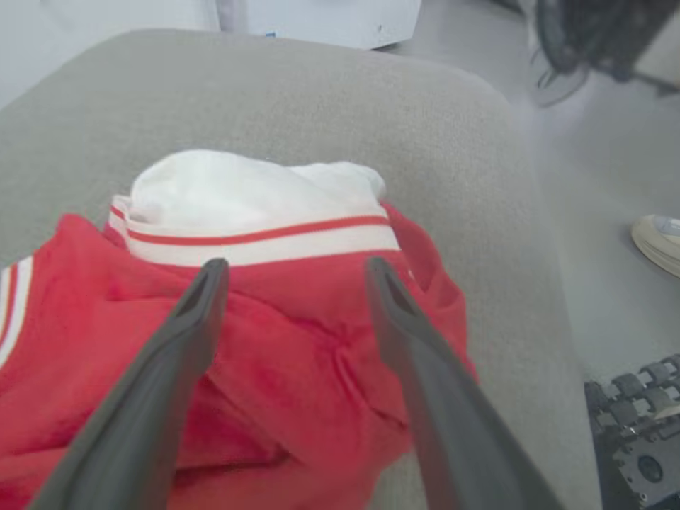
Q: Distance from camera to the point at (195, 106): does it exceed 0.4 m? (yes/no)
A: no
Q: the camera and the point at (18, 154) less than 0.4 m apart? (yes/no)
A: yes
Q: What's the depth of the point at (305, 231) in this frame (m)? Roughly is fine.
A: 0.15 m or so.
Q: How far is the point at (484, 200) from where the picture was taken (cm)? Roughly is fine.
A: Estimated at 26 cm.
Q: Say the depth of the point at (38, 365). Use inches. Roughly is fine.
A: Somewhere near 5 in.
